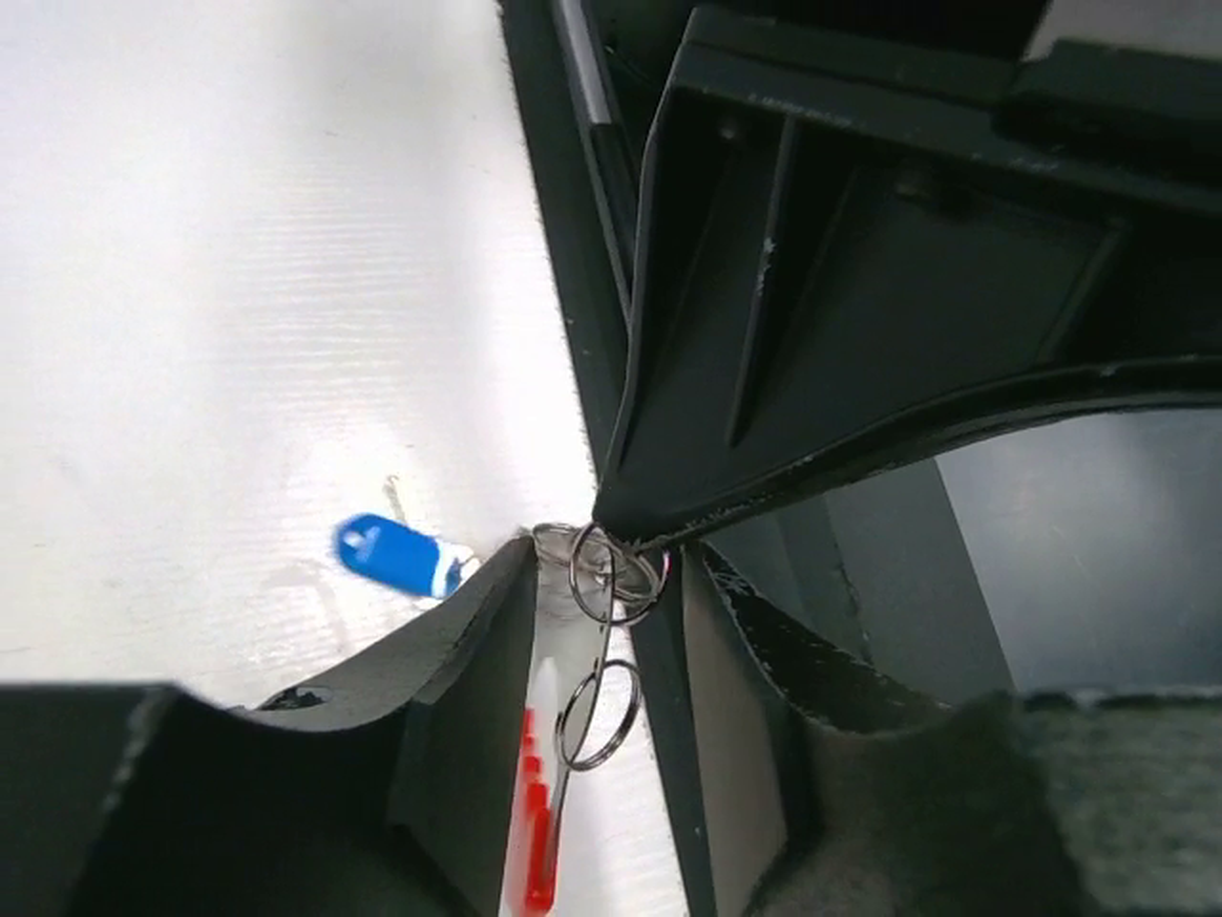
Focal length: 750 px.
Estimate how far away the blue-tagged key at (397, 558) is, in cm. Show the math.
Real size: about 2.3 cm
Edge pixels: (387, 586), (410, 527)
Size in the image = sqrt((410 - 387)^2 + (586 - 527)^2) = 63 px
Depth = focal length * real size / size in the image = 750 * 2.3 / 63 = 27.4 cm
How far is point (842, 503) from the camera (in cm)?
33.2
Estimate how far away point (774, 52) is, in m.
0.093
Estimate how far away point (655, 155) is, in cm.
10.8
